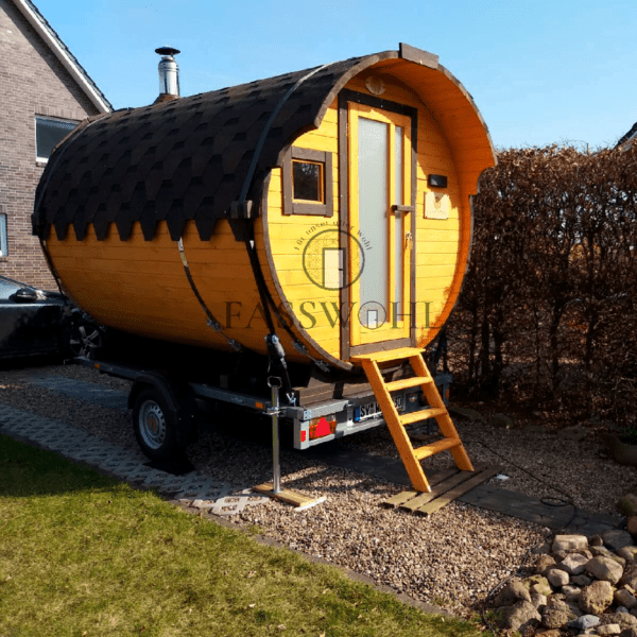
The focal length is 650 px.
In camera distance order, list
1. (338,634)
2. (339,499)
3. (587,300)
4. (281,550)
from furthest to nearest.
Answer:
(587,300), (339,499), (281,550), (338,634)

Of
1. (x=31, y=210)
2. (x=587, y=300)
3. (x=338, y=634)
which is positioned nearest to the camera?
(x=338, y=634)

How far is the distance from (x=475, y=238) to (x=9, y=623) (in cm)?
621

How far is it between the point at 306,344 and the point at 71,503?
233 centimetres

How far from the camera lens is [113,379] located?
10.7 metres

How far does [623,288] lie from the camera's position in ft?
22.9

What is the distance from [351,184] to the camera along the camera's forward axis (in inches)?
222

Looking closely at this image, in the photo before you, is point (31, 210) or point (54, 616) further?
point (31, 210)

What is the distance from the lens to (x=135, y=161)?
6316mm

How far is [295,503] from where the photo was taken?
208 inches

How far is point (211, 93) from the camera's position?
6.61 m

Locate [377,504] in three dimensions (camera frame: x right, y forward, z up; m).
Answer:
(0.48, 5.30, -1.51)

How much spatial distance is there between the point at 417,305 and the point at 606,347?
7.44ft

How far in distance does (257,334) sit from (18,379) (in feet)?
22.1

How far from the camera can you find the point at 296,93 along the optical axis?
5129 mm

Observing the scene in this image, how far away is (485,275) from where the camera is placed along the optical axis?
26.0 ft

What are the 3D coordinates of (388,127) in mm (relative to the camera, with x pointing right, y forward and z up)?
(644, 6059, 1766)

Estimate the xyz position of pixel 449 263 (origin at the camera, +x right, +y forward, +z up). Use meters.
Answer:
(1.41, 7.03, 0.59)

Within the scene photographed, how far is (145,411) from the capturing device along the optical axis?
6.61 metres

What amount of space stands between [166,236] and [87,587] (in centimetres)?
291

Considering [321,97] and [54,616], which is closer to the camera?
[54,616]

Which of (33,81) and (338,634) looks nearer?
(338,634)

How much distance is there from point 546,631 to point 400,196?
3987mm
